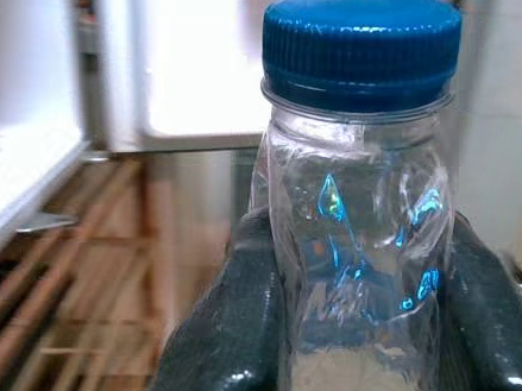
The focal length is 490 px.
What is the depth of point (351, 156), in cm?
7.2
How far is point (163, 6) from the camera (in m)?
0.595
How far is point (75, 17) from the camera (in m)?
0.568
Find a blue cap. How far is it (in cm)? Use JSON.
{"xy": [362, 36], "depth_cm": 6.2}
